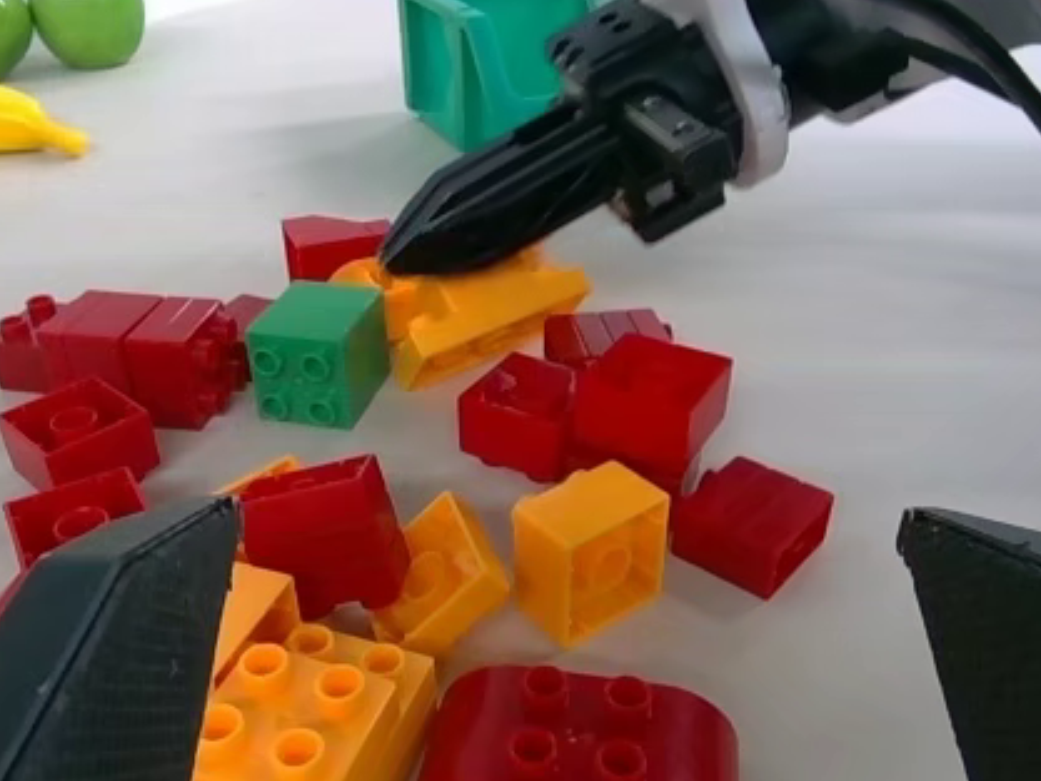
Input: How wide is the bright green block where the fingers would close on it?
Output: 4.5 centimetres
